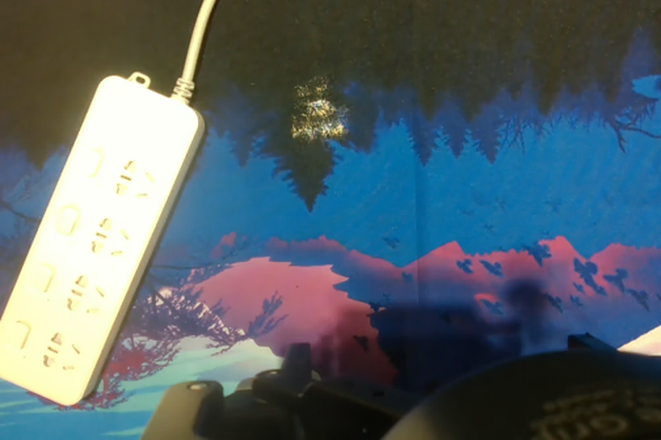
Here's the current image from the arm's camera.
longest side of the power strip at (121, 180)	8.5 inches.
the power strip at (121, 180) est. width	2.9 inches.
